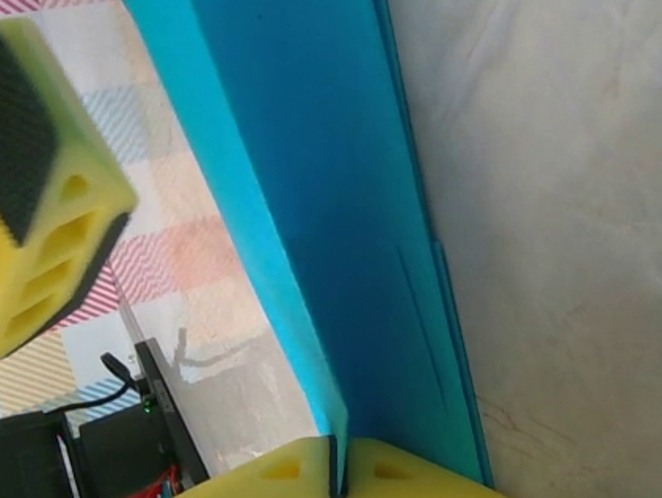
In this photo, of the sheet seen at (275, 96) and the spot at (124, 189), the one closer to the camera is the sheet seen at (275, 96).
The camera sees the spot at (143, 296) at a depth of 431 millimetres.
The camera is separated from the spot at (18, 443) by 411 millimetres.
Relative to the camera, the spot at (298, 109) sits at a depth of 68 millimetres.
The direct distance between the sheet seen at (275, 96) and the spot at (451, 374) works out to 39 millimetres.
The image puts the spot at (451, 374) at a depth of 74 millimetres.
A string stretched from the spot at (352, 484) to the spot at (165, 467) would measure 414 millimetres.
